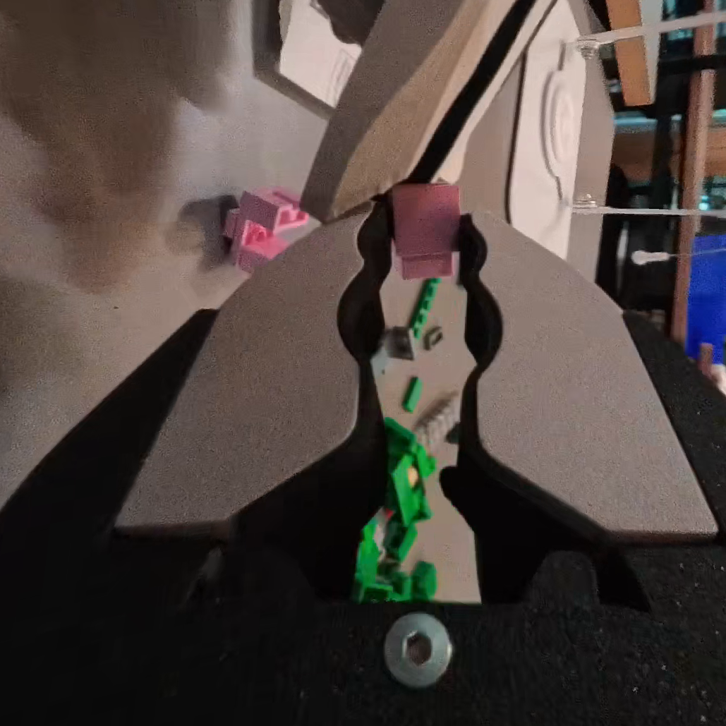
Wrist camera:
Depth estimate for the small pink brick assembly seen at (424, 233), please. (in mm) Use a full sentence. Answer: Looking through the camera, the small pink brick assembly seen at (424, 233) is about 127 mm away.
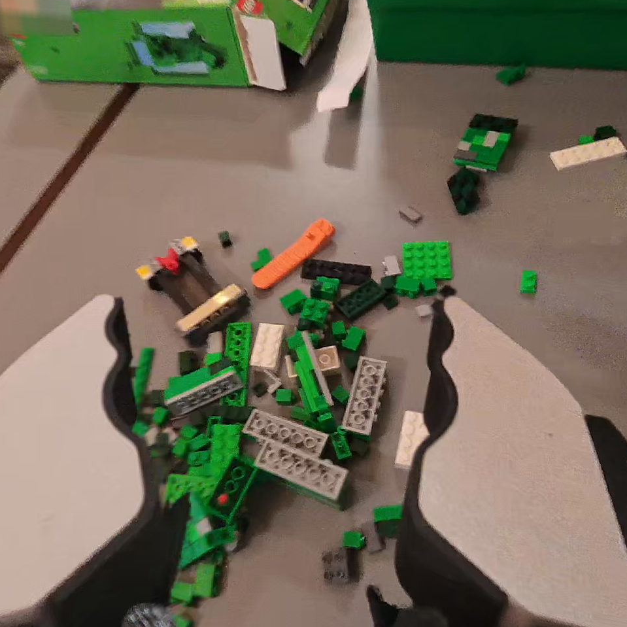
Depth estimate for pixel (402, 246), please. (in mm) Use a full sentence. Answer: Looking through the camera, pixel (402, 246) is about 382 mm away.
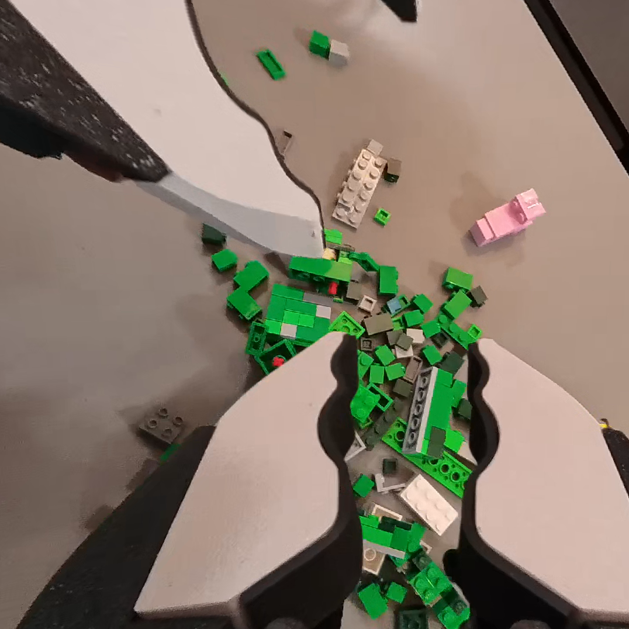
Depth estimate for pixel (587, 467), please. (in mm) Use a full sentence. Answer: Looking through the camera, pixel (587, 467) is about 72 mm away.
